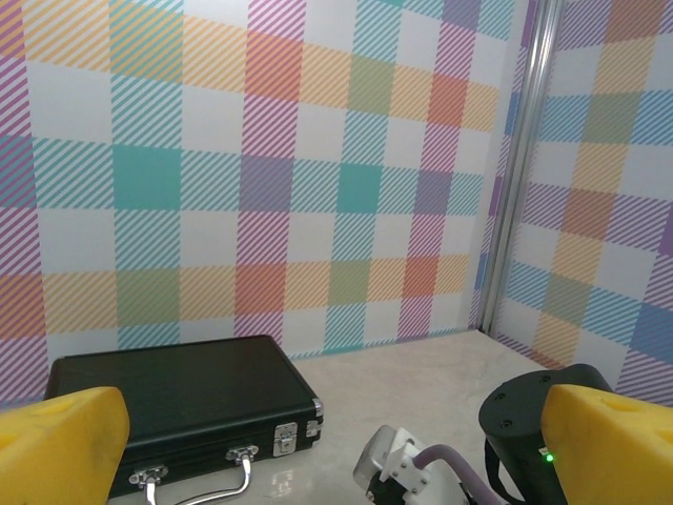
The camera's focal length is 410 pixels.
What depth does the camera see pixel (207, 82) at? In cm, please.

58.0

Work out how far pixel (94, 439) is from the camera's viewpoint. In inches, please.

3.2

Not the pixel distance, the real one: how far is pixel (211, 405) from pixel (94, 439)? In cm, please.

41.6

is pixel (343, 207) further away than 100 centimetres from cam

No.

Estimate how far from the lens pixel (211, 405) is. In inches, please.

18.4

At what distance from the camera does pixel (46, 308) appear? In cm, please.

55.2

